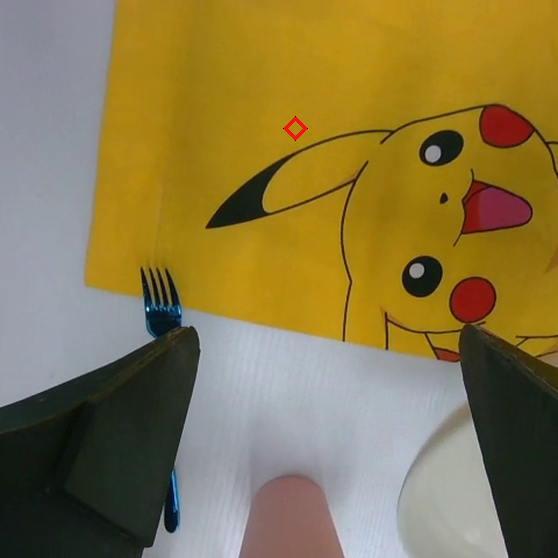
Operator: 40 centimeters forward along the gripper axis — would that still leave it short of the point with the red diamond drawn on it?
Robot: no
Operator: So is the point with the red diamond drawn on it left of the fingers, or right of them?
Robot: left
